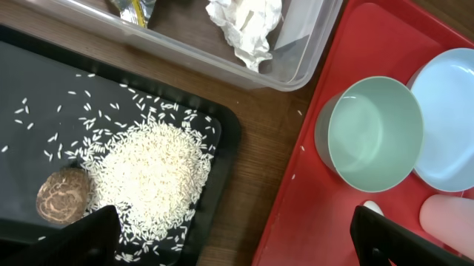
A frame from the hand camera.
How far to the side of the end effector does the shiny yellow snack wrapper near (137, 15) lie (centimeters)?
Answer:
About 8.8 centimeters left.
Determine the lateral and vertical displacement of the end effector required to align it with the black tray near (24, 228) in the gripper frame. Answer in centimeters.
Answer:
Shift 19.0 centimeters left and 9.8 centimeters down.
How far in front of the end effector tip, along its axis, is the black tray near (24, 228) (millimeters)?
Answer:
About 82 millimeters, forward only.
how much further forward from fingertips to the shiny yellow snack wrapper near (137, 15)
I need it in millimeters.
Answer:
Something like 165 millimeters.
